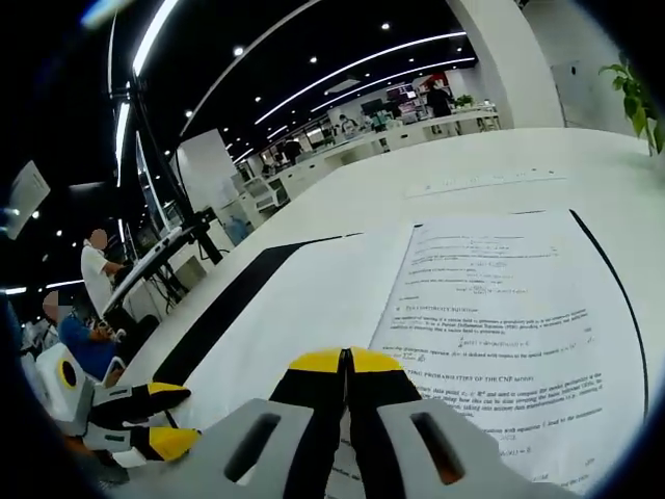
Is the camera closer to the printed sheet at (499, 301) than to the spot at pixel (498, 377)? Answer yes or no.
no
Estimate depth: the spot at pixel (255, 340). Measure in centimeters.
18.8 centimeters
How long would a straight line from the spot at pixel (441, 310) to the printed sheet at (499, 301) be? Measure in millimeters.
40 millimeters
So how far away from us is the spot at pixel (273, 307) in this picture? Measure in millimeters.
225 millimeters
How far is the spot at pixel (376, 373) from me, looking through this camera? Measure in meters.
0.079 meters
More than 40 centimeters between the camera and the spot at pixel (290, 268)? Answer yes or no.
no
